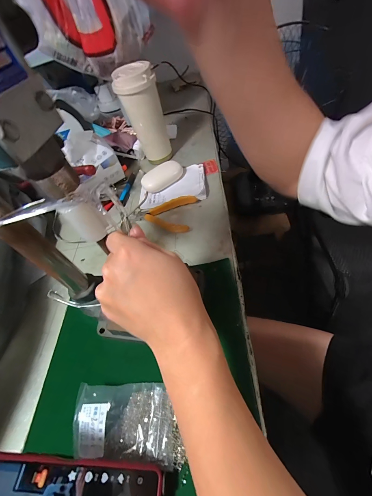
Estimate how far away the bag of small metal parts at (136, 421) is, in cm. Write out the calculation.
Endpoints: (72, 430), (179, 431)
True size ≈ 11.6 cm
Apparent size = √((179 − 72)² + (431 − 430)²) = 107 px
Focal length ≈ 230 px
Depth = focal length × true size ÷ apparent size = 230 × 11.6 ÷ 107 = 24.9 cm
